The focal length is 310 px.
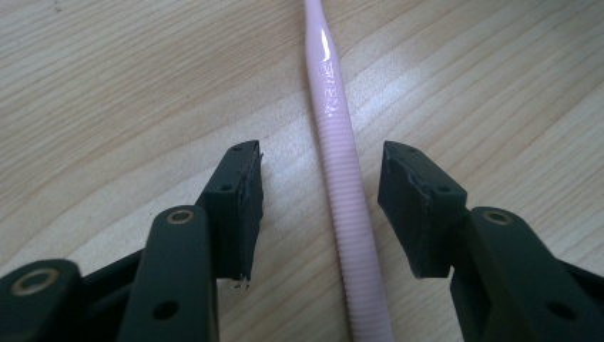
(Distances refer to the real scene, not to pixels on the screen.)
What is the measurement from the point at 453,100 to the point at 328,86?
0.176 feet

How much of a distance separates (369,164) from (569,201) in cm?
8.0

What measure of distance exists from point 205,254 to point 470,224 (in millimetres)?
57

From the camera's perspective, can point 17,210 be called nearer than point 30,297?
No

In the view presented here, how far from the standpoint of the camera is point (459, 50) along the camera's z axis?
133 mm

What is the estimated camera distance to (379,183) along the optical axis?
0.365 feet

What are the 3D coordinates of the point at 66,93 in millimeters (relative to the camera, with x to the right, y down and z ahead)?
(-91, -30, 119)

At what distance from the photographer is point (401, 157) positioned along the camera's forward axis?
8.8 centimetres

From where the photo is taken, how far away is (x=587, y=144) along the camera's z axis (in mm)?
126

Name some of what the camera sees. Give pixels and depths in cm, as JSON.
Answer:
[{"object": "pink toothbrush", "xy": [342, 178], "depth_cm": 11.2}]

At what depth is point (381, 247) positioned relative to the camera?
0.112 m

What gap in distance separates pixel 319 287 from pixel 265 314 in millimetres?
20

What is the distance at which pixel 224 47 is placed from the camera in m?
0.127

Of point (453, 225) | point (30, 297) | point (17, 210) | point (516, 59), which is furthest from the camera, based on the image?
point (516, 59)

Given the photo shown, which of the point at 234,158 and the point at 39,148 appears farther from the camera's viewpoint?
the point at 39,148

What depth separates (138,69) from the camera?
0.123 metres

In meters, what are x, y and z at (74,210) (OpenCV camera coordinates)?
(-0.081, 0.014, 0.109)

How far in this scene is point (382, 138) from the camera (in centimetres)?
12.1
